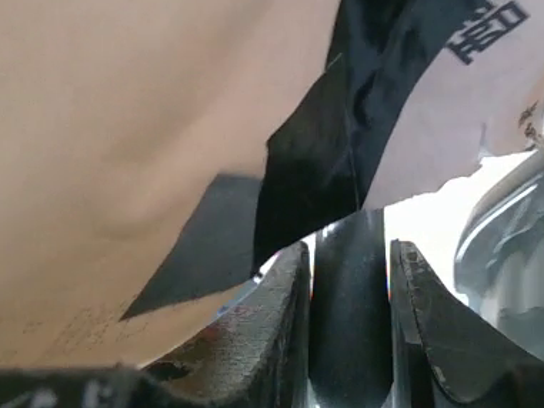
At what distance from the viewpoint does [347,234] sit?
0.122 metres

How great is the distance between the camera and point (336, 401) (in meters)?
0.113

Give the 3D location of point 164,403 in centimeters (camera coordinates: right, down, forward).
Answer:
(-0.7, 1.3, 4.3)

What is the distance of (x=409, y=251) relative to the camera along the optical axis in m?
0.130

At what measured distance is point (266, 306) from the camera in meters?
0.103

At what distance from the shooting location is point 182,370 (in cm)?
7.8

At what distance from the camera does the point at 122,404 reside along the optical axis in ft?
0.122

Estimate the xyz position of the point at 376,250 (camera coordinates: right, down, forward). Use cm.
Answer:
(2.1, 0.9, 12.2)

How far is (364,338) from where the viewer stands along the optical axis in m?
0.118

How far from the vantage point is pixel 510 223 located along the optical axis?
16.6cm

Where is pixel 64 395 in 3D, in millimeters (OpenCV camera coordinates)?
(-11, 10, 35)

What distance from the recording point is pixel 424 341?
0.277ft
